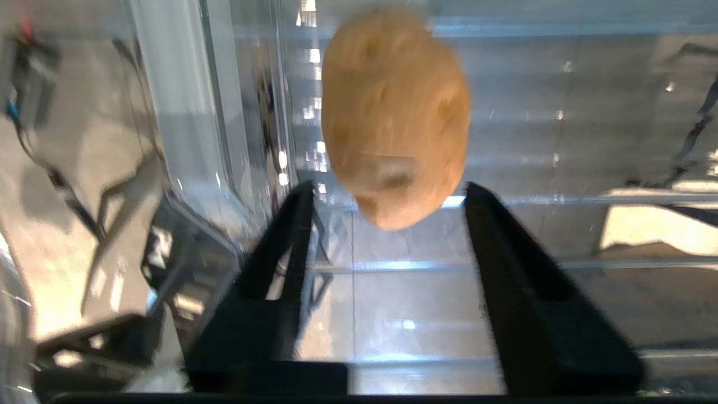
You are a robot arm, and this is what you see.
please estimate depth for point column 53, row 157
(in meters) 1.128
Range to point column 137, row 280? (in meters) 0.962
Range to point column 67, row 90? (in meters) 1.043
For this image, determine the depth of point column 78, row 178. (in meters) 1.155
